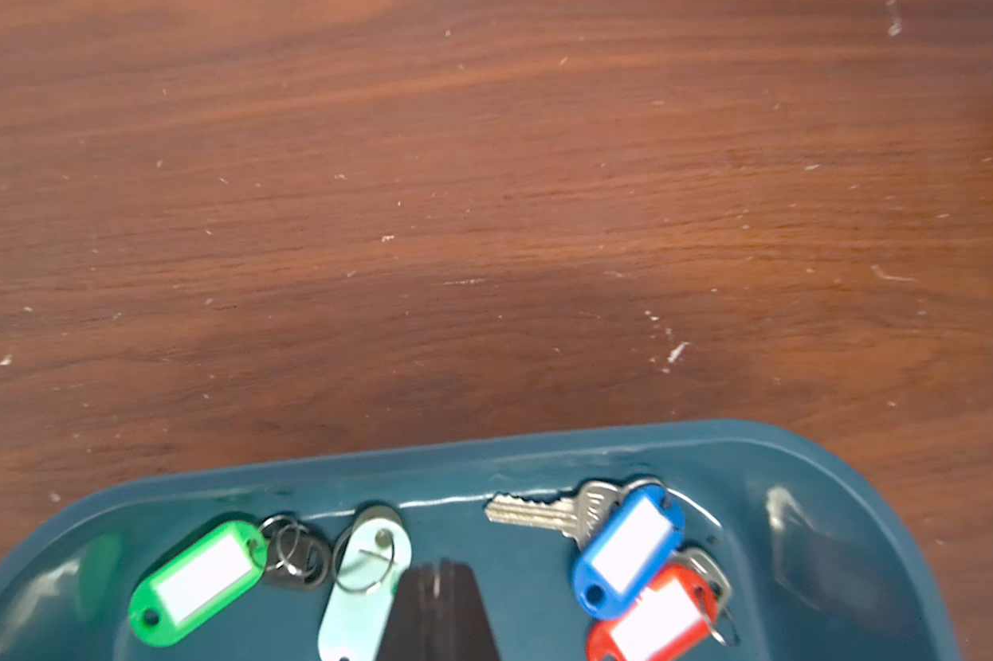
[request] longest dimension the blue-tagged key
[reply] Probably 2 inches.
[request] What is the distance between the camera and the green key tag at 181,596?
[reply] 7 inches from the camera.
